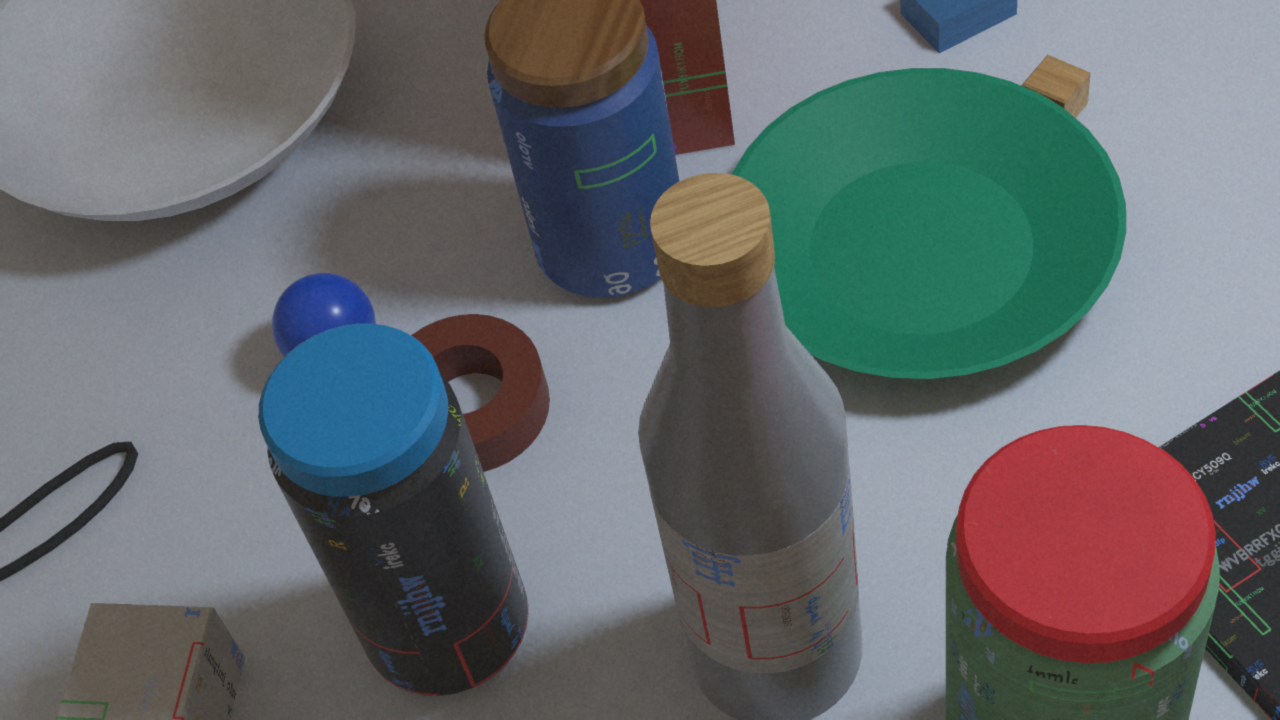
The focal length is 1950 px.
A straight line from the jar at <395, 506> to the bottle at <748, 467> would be 11.1 cm long.
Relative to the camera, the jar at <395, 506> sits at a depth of 57.6 cm.
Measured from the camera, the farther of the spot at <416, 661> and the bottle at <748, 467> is the spot at <416, 661>.
